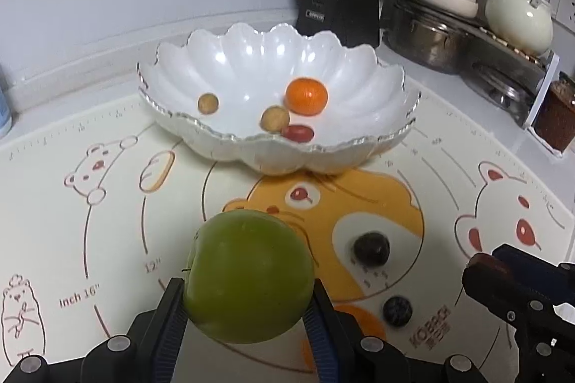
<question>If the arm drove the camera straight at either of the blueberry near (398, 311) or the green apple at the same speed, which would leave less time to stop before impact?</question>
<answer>the green apple</answer>
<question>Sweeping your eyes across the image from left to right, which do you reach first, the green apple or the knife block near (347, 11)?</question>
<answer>the green apple</answer>
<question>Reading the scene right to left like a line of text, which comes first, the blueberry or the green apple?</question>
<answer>the blueberry</answer>
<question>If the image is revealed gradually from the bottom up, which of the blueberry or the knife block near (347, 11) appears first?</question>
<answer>the blueberry</answer>
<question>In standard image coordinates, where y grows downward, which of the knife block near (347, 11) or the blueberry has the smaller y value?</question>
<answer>the knife block</answer>
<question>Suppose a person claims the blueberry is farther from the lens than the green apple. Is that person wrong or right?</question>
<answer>right</answer>
